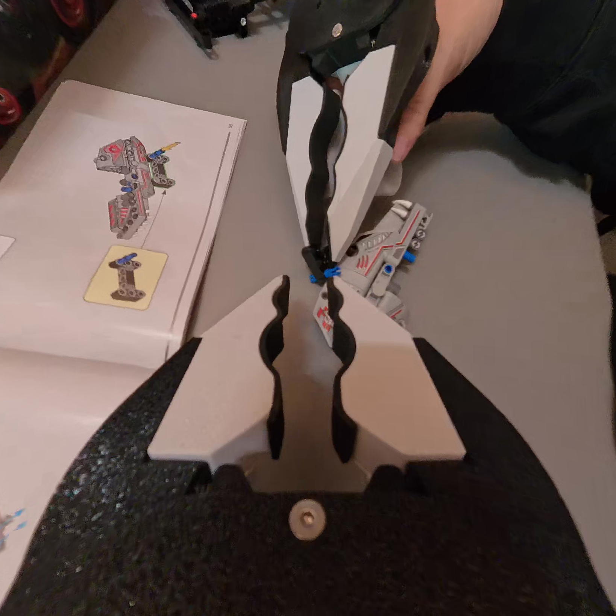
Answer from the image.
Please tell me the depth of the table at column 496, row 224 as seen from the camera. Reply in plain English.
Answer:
23.6 centimeters from the camera.
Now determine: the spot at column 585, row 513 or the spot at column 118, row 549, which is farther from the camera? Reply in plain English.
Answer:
The spot at column 585, row 513 is further.
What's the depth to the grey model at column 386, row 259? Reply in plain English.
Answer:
Looks like 18.4 centimeters.
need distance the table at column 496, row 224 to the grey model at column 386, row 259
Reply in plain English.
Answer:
That's roughly 11.8 centimeters.
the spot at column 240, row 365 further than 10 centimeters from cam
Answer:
No
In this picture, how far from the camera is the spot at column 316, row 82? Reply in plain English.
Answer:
Close to 16.9 centimeters.
